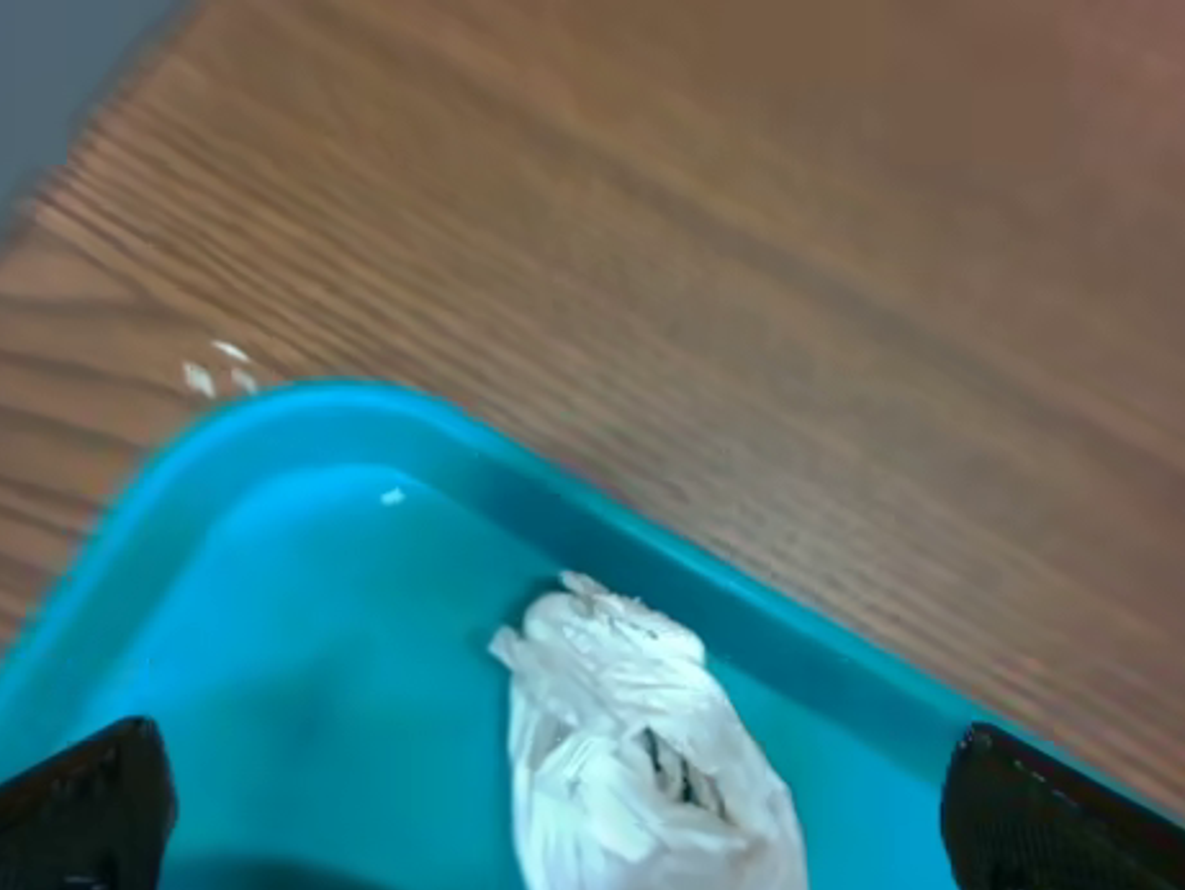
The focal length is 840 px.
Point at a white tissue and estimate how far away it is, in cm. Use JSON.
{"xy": [659, 839], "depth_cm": 14.7}
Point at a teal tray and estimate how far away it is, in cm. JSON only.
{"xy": [317, 554], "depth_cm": 18.2}
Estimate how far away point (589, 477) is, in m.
0.19
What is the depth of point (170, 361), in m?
0.19
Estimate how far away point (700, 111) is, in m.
0.21
